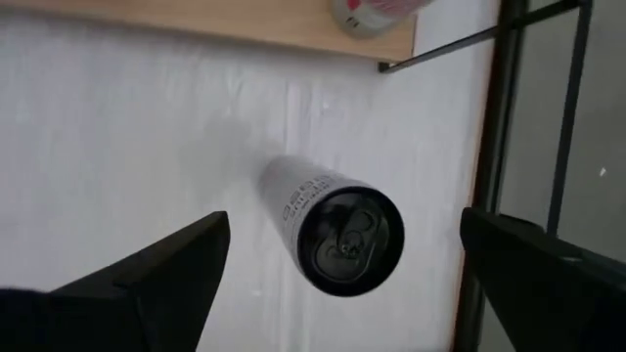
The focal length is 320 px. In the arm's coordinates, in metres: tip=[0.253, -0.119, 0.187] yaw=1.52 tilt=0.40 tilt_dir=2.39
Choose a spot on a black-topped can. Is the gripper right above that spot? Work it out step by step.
Black-topped can: pixel (337, 219)
Spot straight below the gripper: (314, 212)
Offset right in the image ≈ 0.011 m
Offset up in the image ≈ -0.003 m
Image right, in the arm's axes = (cos(yaw), sin(yaw)) = (cos(1.52), sin(1.52)) = (0.051, 0.999)
Image up, in the arm's axes = (-sin(yaw), cos(yaw)) = (-0.999, 0.051)
Move = offset right × image right + offset up × image up = 0.011 × (0.051, 0.999) + (-0.003) × (-0.999, 0.051) = (0.004, 0.011) m
Goal = tip + move = (0.253, -0.119) + (0.004, 0.011) = (0.257, -0.108) m
Distance to move = √(0.004² + 0.011²) = 0.012 m
Lined up (within 0.02 m)? 0.012 < 0.02, so yes
